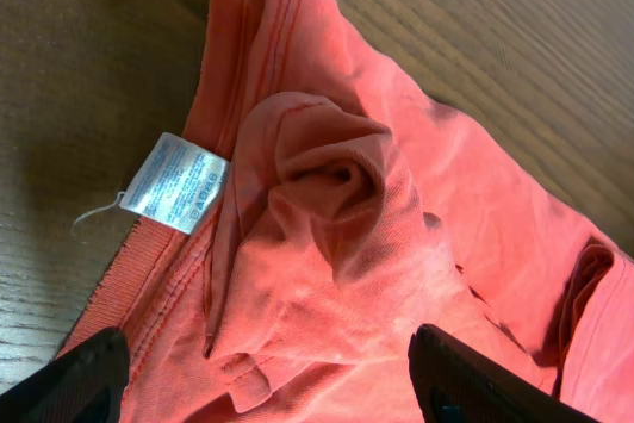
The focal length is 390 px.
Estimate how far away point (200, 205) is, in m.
0.144
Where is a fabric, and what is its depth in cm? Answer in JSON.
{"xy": [381, 230], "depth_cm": 13.9}
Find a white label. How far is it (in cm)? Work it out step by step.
Location: (173, 191)
Edge pixels: (157, 220), (196, 145)
Span in the image = √((196 − 157)² + (220 − 145)²) = 85 px
Actual span ≈ 3.1 cm
Depth = focal length × actual span ÷ span in the image = 390 × 3.1 ÷ 85 = 14.2 cm
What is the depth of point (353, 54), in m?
0.164
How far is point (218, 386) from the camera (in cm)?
15.4
